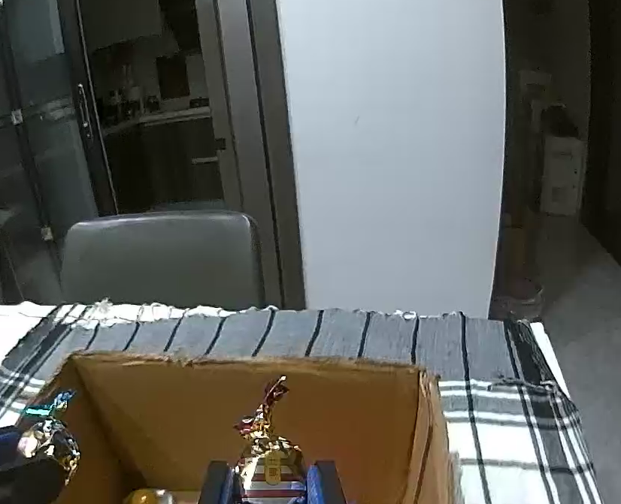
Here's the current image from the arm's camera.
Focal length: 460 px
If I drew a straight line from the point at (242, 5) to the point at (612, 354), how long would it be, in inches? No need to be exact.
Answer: 73 inches
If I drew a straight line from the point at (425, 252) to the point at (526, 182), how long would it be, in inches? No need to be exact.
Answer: 88 inches
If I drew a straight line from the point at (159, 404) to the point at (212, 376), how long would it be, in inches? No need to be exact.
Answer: 2 inches
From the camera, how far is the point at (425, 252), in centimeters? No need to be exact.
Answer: 137 centimeters
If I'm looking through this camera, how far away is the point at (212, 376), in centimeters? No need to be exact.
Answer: 26 centimeters
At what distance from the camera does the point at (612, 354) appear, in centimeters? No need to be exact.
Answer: 160 centimeters
